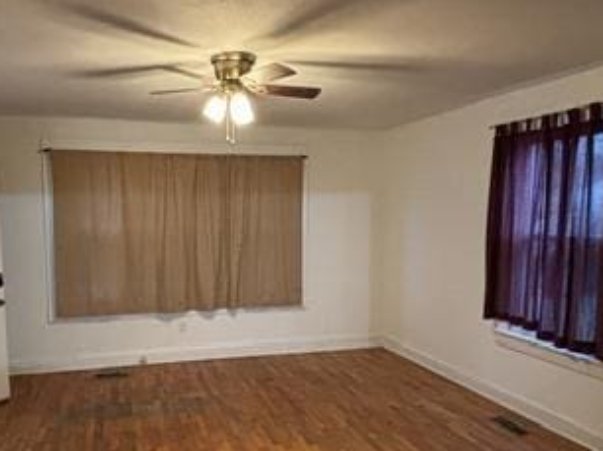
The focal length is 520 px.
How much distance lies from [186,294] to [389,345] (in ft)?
7.28

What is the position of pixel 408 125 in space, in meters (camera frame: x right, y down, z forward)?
(0.98, -0.94, 5.25)

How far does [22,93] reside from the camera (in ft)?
11.7

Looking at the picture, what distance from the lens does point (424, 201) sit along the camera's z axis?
501 cm

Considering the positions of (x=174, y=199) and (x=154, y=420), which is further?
(x=174, y=199)

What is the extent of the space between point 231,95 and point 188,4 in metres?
0.78

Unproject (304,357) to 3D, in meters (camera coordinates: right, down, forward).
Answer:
(0.00, 1.35, 5.23)

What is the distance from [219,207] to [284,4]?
3061 millimetres

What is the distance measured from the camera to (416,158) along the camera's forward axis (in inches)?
202

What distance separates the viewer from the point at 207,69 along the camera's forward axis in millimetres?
3033

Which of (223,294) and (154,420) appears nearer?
(154,420)

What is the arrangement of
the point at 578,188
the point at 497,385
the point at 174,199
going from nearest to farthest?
the point at 578,188, the point at 497,385, the point at 174,199

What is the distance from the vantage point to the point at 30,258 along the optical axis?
4460 millimetres

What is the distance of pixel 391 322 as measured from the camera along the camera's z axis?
5552mm

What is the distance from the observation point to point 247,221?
5151mm

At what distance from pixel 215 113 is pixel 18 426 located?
256 cm

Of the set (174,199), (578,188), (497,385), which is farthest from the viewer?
(174,199)

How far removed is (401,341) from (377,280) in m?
0.71

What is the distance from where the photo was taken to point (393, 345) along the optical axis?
550 cm

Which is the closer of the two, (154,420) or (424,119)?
(154,420)

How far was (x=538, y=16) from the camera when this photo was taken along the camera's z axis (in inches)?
97.7

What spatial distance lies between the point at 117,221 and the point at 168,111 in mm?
1163

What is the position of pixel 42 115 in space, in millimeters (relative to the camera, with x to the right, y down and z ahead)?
(-2263, -949, 4358)
